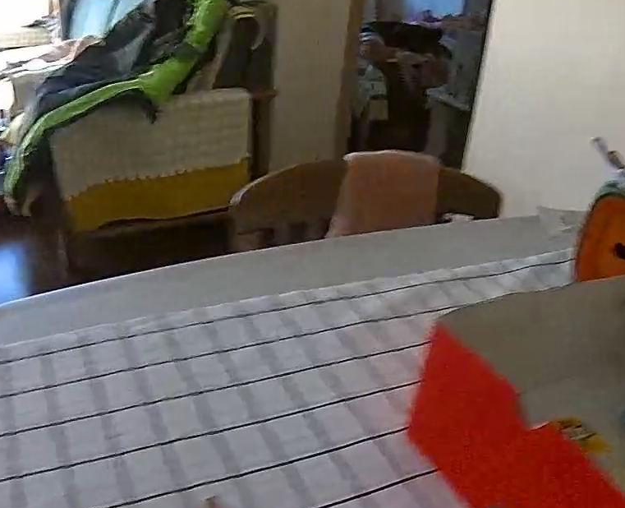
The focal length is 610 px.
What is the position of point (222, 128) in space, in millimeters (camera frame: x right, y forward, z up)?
(-299, 2035, 428)

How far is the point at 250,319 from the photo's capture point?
0.58m

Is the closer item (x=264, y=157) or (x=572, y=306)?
(x=572, y=306)

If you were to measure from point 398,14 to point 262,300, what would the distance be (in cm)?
442.2

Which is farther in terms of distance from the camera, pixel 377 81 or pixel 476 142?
pixel 377 81

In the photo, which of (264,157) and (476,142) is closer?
(476,142)

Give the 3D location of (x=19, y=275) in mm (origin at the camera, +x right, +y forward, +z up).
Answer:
(-1066, 2072, -46)

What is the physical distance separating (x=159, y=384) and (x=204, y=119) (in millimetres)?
1610

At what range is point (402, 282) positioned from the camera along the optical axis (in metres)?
0.67

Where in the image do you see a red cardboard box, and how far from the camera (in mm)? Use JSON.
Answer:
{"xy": [520, 455], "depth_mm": 348}

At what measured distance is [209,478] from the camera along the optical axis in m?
0.40

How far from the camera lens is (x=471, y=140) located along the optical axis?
4.702ft

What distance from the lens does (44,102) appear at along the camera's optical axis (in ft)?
5.81

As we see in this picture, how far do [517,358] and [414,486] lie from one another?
0.15 m

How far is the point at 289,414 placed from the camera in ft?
1.53

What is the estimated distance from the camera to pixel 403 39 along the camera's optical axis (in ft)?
12.36

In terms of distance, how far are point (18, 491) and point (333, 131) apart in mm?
2204

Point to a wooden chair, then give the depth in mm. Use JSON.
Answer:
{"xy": [289, 201], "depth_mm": 896}

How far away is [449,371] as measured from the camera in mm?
403
